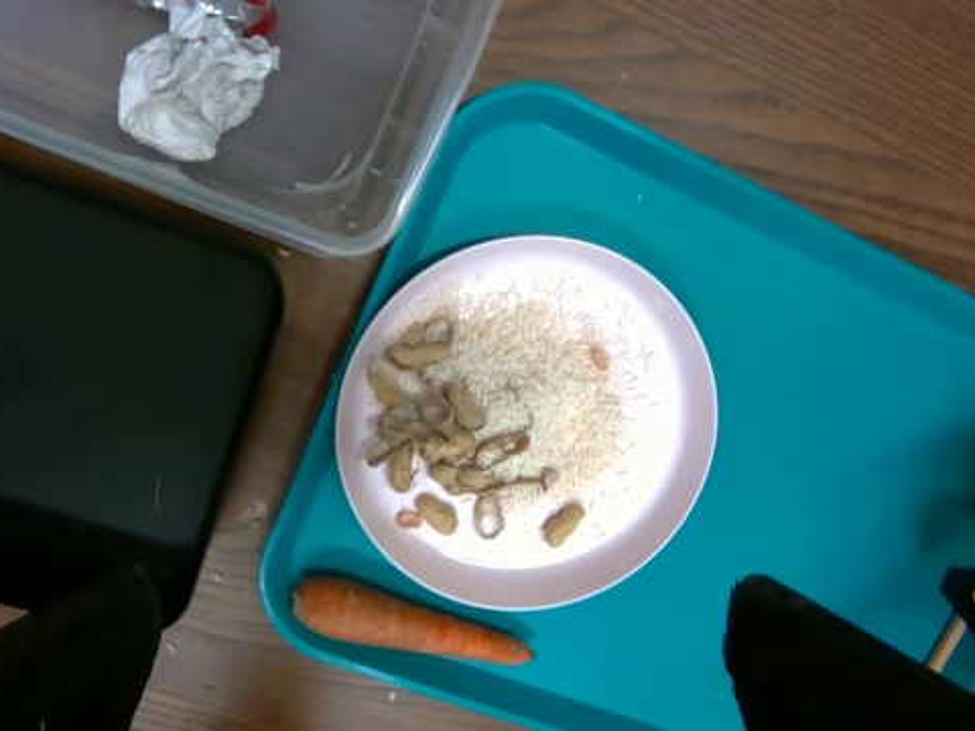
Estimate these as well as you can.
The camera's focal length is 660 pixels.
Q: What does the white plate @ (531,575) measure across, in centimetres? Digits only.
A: 18.5
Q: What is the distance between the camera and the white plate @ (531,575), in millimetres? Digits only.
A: 343
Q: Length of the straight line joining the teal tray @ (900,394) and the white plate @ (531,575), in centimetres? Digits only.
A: 22.5
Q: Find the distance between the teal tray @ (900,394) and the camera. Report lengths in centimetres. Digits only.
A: 35.7
